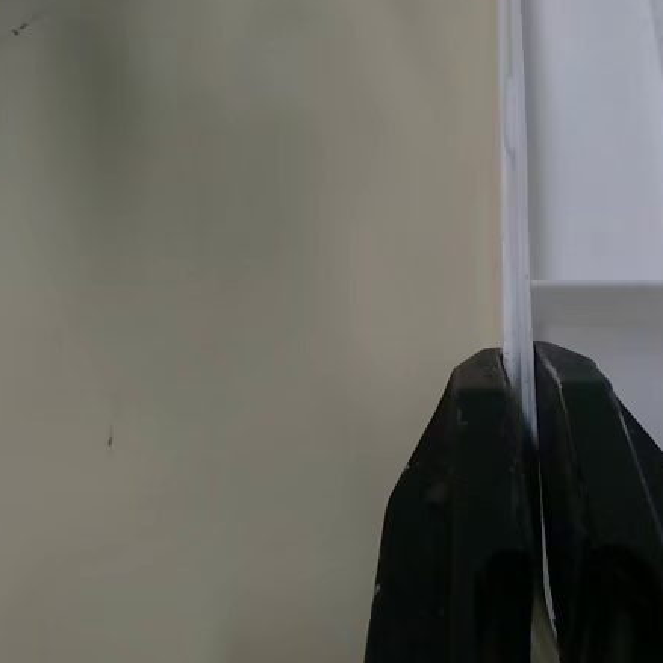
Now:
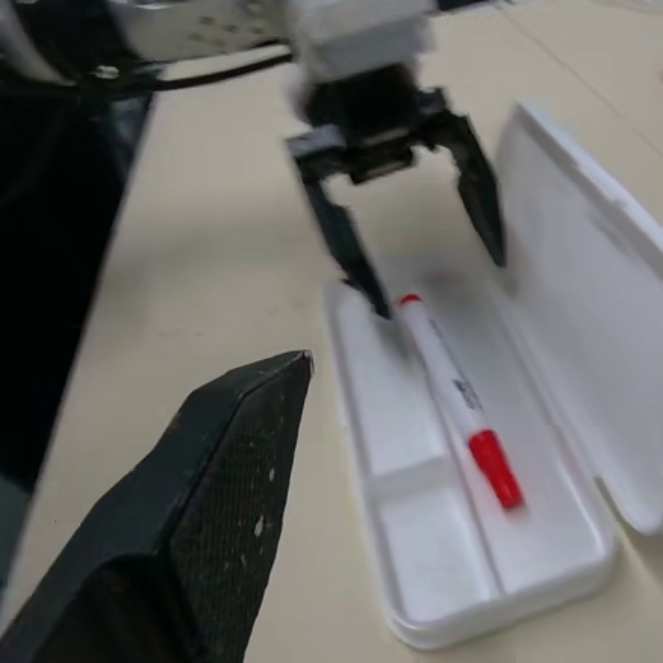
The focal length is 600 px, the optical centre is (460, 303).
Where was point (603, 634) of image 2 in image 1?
out of view
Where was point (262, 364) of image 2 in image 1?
on the gripper
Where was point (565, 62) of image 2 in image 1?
out of view
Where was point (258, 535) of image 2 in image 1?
on the gripper
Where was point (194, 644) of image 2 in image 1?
on the gripper
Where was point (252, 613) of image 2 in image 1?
on the gripper
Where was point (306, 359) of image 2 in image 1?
on the gripper
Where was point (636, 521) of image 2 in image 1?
out of view
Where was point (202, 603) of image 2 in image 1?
on the gripper
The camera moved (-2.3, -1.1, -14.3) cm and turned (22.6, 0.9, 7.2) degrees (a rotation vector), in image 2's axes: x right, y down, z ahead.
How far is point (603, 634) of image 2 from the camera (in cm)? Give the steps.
Match in image 1: out of view, so can't triangulate
Estimated depth ≈ 21.8 cm
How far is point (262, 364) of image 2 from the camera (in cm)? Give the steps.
Match in image 1: it moves with the camera, so can't triangulate
Estimated depth ≈ 9.2 cm
